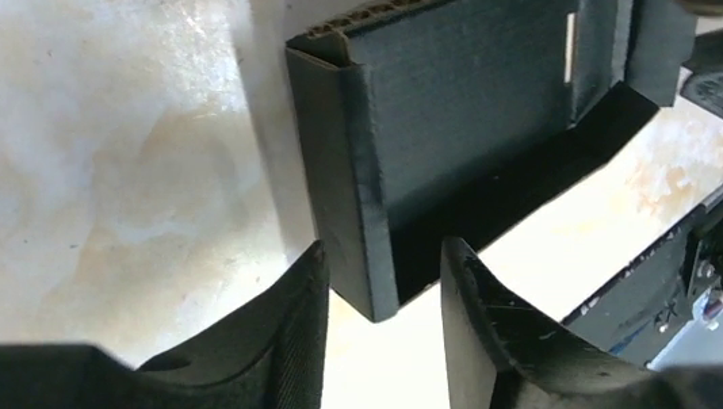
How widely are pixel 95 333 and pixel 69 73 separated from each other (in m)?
0.064

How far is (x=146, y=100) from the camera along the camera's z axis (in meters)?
0.132

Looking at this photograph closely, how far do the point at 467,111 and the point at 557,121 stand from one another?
0.057 meters

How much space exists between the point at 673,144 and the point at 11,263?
0.332 m

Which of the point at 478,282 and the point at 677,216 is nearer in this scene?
the point at 478,282

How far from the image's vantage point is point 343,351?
9.6 centimetres

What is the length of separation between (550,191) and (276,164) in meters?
0.112

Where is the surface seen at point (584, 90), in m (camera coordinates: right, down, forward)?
(0.094, -0.048, 0.240)

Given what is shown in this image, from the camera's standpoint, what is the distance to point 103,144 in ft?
0.425

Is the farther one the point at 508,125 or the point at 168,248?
the point at 508,125

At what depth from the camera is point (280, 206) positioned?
0.548 ft

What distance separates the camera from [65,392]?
3.4cm

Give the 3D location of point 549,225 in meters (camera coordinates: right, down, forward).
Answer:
(0.089, 0.010, 0.273)

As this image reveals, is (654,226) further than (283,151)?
Yes

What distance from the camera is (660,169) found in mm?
334

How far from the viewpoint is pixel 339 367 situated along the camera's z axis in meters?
0.089

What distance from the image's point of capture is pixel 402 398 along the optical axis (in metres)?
0.246

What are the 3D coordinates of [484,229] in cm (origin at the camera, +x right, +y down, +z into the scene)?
(4.3, 0.9, 20.5)

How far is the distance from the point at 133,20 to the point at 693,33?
210 mm

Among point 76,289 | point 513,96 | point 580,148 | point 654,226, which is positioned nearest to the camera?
point 76,289

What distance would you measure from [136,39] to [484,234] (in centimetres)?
12.9

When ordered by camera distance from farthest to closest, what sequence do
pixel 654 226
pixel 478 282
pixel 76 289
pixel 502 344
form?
pixel 654 226, pixel 76 289, pixel 478 282, pixel 502 344

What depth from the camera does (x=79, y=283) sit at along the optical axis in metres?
0.138
